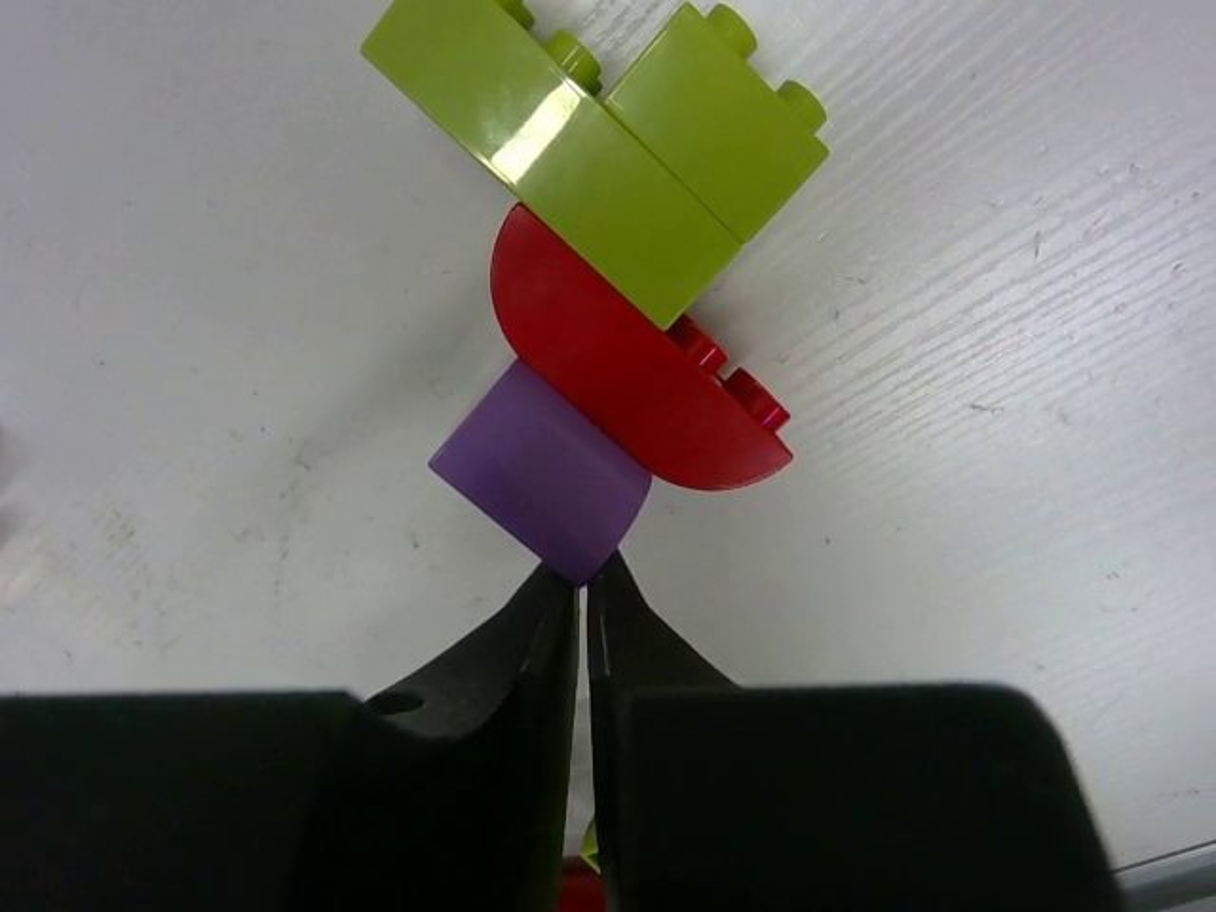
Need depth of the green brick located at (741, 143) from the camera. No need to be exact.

12 cm

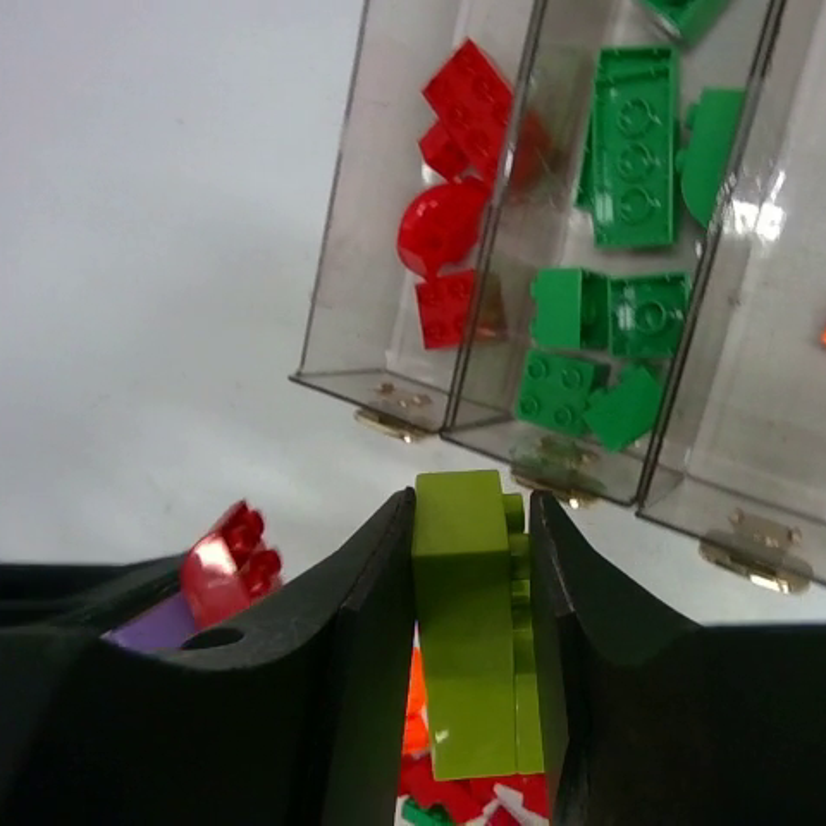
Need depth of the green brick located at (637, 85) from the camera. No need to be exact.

25 cm

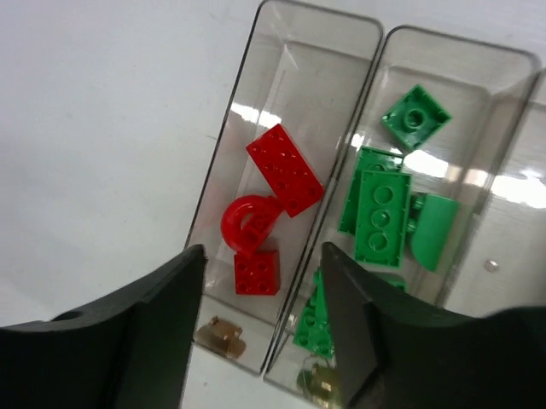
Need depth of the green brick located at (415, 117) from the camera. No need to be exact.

22 cm

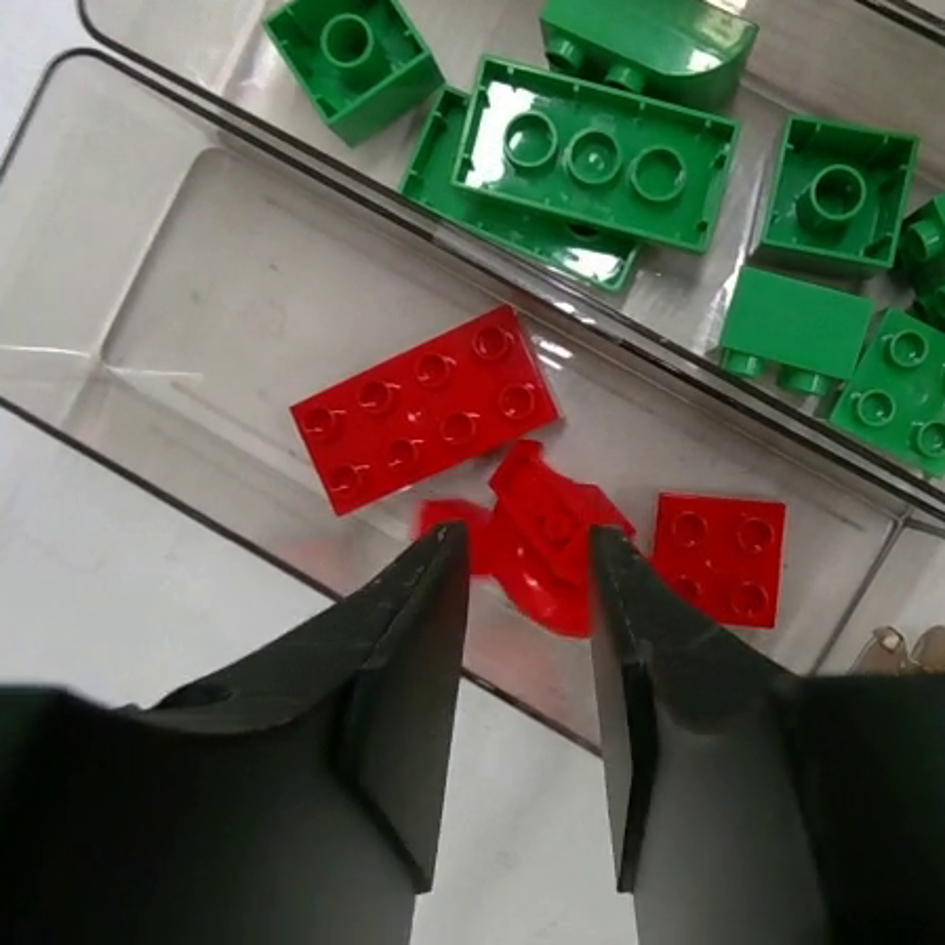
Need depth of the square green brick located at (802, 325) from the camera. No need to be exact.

19 cm

